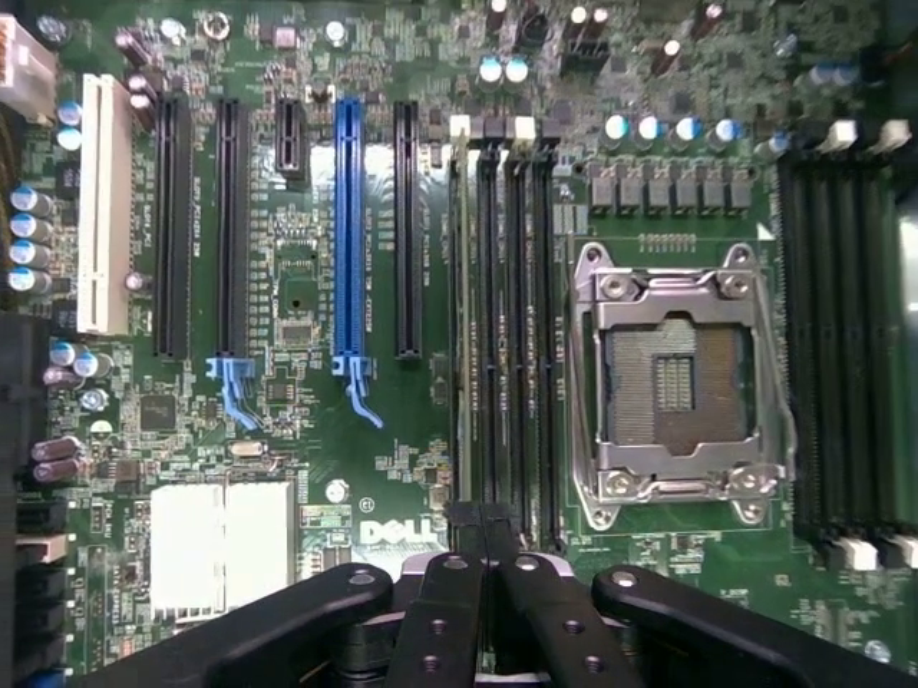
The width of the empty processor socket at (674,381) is 5.2 centimeters.
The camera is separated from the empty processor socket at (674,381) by 20.4 centimeters.
